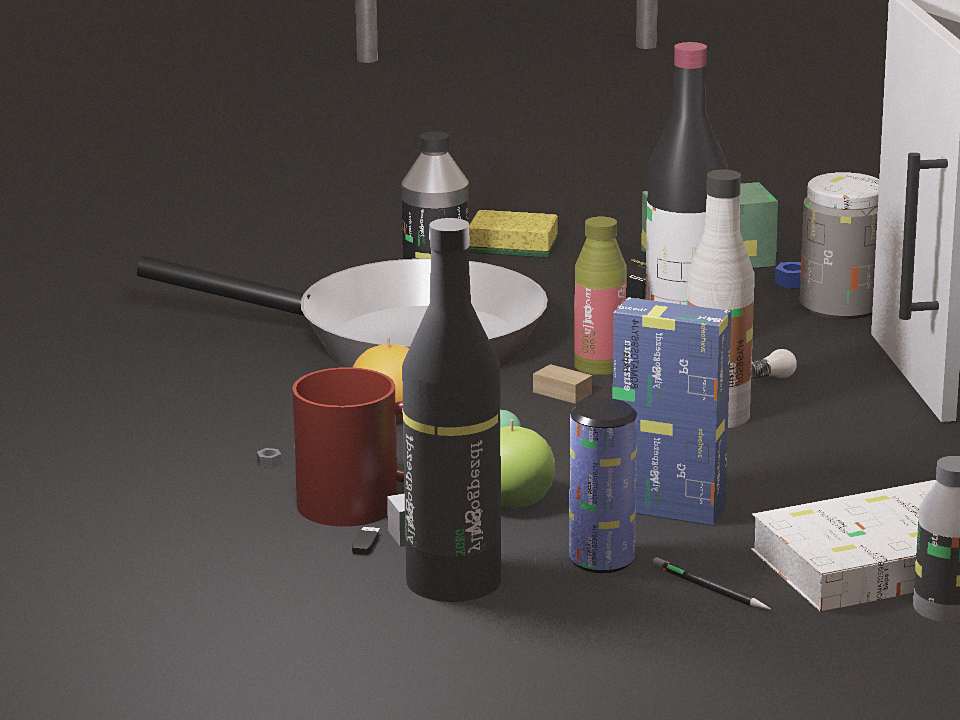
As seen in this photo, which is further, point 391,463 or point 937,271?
point 937,271

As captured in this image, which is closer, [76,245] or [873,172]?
[76,245]

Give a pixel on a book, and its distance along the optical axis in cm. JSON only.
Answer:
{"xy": [845, 545], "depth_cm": 209.2}

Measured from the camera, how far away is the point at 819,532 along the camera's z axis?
2114 millimetres

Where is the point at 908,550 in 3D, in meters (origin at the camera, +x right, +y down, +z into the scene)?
(0.338, 0.150, 2.083)

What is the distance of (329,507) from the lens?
86.62 inches

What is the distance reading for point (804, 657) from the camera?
1990 millimetres

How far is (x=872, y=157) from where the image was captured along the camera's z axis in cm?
311.7

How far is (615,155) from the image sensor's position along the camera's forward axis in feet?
10.27

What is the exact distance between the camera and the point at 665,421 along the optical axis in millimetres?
2182

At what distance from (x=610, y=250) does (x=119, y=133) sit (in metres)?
0.96

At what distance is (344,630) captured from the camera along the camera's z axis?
203.5cm

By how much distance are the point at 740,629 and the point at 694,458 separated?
199 millimetres

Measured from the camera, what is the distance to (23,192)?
118.90 inches

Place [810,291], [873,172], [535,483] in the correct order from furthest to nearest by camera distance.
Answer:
[873,172] > [810,291] > [535,483]

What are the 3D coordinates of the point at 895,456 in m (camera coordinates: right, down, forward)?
(0.366, 0.085, 2.328)

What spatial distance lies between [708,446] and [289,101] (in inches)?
51.57

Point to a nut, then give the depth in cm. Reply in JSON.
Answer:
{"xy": [269, 458], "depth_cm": 231.0}

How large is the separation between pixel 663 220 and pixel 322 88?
1.01 m
